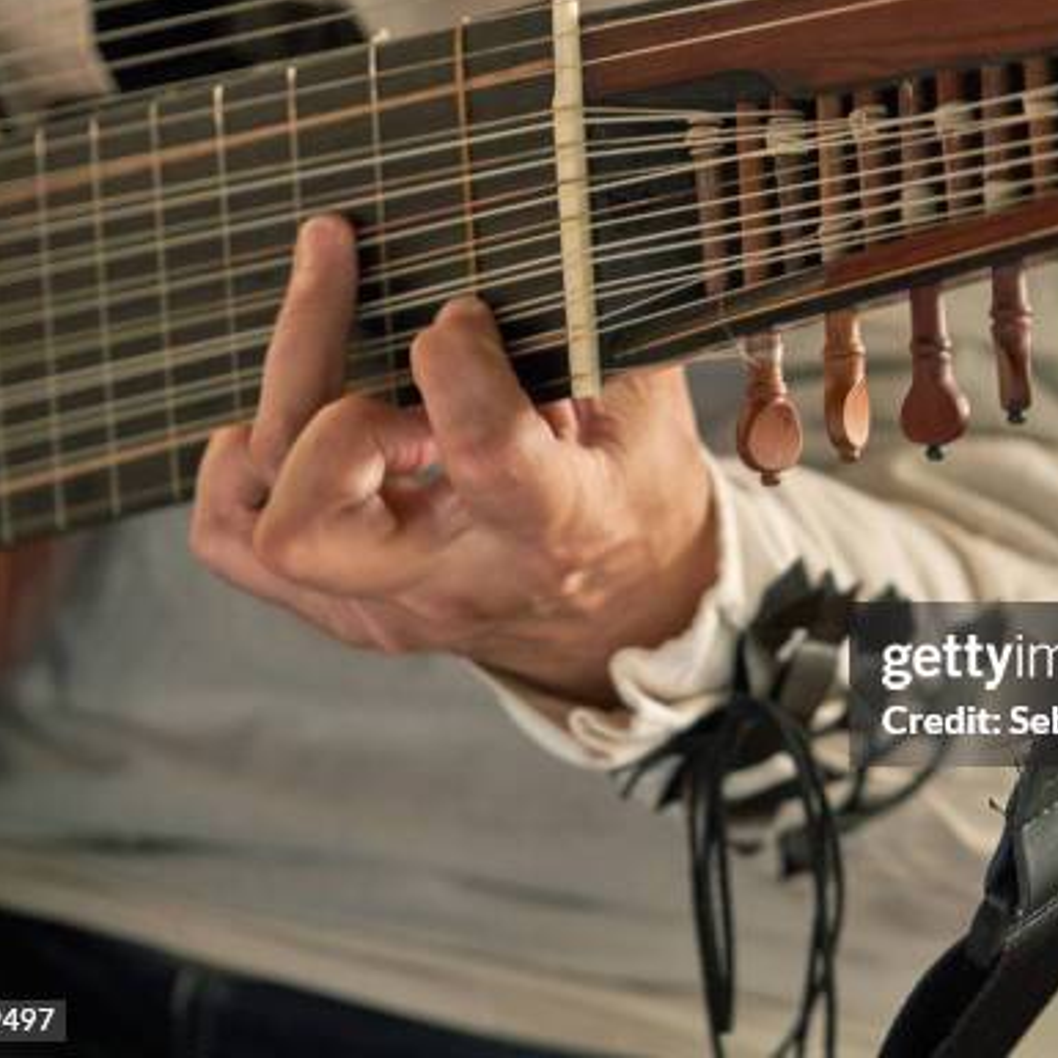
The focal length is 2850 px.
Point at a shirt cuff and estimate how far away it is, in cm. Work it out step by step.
Pixel: (649, 671)
Endpoints: (559, 757), (748, 572)
Apparent size = sqrt((748 - 559)^2 + (757 - 572)^2) = 264 px
True size: about 7.7 cm
Depth = focal length * true size / apparent size = 2850 * 7.7 / 264 = 83.1 cm
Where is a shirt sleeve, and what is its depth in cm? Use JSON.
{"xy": [979, 556], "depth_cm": 87.4}
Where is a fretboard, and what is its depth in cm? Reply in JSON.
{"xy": [204, 259], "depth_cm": 81.6}
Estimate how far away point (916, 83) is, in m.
0.690
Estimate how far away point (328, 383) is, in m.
0.776
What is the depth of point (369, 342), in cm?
77.9
